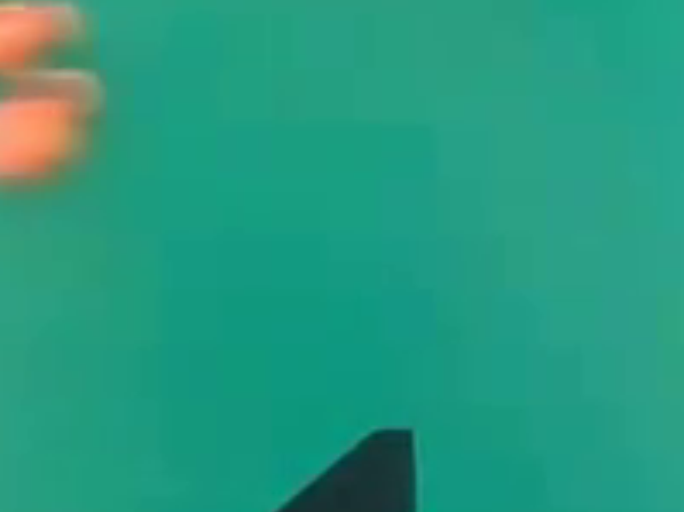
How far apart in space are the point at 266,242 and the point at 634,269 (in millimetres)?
100

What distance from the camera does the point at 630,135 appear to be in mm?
284

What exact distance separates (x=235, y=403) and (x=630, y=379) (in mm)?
101

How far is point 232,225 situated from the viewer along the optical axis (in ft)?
1.03

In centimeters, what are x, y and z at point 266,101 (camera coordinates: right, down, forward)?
(-2.0, -4.4, 32.5)

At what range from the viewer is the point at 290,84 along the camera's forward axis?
0.33 metres

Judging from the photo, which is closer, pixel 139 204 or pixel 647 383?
pixel 647 383

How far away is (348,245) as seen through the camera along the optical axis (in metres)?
0.30

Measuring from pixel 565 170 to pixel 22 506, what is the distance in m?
0.17

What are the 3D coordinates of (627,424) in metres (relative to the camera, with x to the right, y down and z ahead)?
(0.067, 0.039, 0.253)

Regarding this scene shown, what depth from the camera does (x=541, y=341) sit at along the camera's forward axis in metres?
0.27

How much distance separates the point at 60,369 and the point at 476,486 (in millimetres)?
121

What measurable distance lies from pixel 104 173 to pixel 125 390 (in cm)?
6.7

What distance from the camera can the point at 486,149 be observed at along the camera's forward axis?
0.30 meters

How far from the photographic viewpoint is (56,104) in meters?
0.34

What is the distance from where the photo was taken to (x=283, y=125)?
1.053ft

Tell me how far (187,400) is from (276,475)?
0.113 ft

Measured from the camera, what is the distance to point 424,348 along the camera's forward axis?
0.28 m

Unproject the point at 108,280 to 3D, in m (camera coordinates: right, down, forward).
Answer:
(-0.063, 0.007, 0.319)
